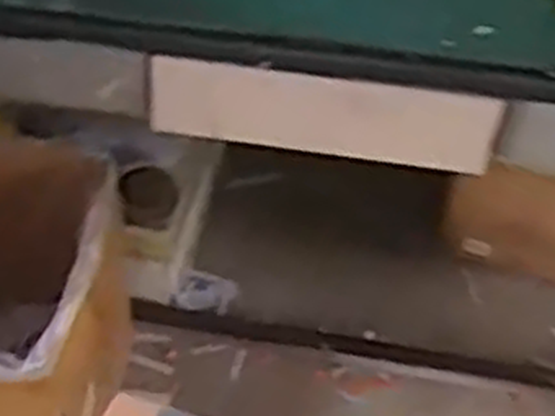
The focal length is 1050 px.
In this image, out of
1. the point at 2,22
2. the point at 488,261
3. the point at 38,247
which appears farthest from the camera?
the point at 488,261

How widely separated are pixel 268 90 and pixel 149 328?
23.06 inches

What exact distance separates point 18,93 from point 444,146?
54.4cm

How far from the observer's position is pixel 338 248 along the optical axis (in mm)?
2073

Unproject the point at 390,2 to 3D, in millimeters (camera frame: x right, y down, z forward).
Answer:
(137, -250, 1307)

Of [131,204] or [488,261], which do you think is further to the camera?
[488,261]

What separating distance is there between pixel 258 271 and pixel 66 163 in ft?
2.22

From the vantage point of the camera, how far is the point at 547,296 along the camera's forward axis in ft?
6.36

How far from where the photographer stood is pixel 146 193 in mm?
1663

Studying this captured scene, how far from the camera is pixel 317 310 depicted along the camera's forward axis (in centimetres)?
206.3

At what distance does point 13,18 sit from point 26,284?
54.7cm

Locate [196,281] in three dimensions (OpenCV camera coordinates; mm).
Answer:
(-145, 131, 1878)

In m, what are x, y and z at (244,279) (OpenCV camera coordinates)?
(-0.066, 0.141, 2.072)

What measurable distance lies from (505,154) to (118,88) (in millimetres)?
519

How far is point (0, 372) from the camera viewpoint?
1.24m

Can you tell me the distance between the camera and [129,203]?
1.63 m

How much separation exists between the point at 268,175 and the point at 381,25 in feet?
2.81

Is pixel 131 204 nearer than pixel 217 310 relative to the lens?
Yes

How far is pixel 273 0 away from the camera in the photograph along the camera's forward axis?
1302mm

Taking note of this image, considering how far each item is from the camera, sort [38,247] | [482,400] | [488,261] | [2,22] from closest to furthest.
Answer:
1. [2,22]
2. [38,247]
3. [482,400]
4. [488,261]

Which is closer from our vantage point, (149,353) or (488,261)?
(149,353)

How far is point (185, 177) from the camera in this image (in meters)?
1.85

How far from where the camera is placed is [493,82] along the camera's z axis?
3.776 ft
